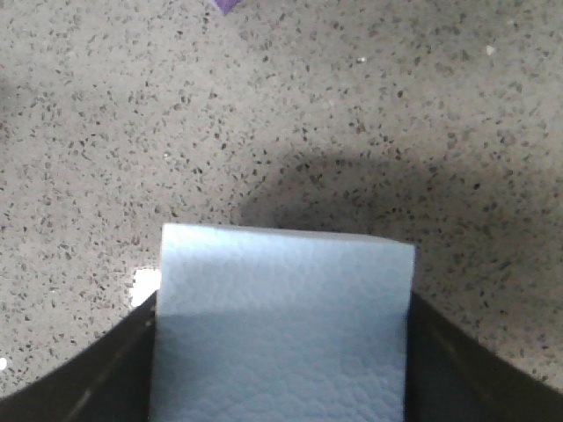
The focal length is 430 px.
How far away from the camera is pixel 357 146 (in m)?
0.17

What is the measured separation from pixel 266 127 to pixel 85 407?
0.13 m

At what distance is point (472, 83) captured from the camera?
16.6 cm

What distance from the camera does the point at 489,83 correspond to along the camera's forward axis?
16.5cm

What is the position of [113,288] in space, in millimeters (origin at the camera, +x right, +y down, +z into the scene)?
(-70, 38, 186)

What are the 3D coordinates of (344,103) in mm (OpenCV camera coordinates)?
(26, -39, 172)

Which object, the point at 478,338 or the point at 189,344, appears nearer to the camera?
the point at 189,344

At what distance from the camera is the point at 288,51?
0.570 ft

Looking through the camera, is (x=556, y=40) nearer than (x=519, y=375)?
No

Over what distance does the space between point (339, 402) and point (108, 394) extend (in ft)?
0.17

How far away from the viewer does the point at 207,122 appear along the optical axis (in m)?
0.18

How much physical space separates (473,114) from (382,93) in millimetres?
35

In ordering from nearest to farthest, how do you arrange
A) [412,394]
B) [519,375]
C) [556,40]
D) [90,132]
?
[519,375], [412,394], [556,40], [90,132]

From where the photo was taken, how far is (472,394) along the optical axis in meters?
0.07

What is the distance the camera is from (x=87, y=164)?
0.609 ft

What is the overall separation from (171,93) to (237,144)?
0.04m

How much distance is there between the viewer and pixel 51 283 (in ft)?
0.62

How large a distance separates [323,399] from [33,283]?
0.15m

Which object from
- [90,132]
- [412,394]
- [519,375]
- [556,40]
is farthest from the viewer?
[90,132]

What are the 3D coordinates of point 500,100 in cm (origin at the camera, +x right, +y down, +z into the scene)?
(8.4, -3.8, 16.5)

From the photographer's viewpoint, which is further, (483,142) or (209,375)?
(483,142)

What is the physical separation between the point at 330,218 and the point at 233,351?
8.5 cm

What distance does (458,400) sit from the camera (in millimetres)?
74
